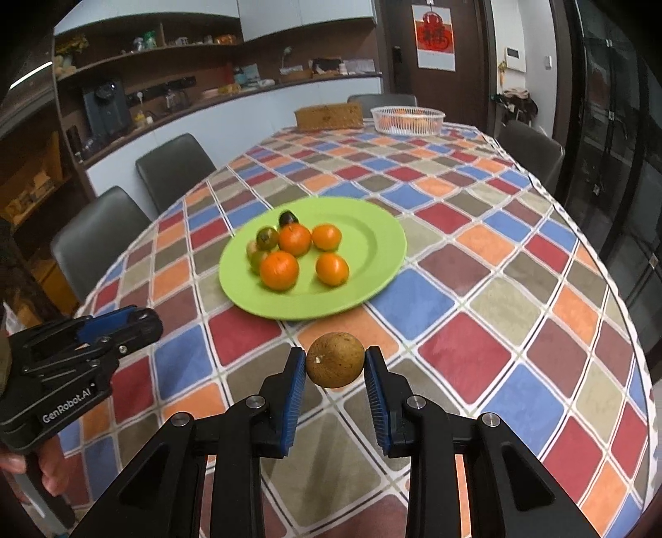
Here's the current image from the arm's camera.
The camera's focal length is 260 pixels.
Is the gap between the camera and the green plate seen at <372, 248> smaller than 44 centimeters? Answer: yes
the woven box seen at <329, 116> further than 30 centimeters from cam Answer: yes
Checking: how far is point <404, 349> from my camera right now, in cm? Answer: 20.1 centimeters
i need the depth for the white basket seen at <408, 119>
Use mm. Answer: 655 millimeters
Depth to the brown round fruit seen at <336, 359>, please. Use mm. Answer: 108 millimeters
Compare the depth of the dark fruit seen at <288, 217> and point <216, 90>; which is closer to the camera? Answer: the dark fruit seen at <288, 217>
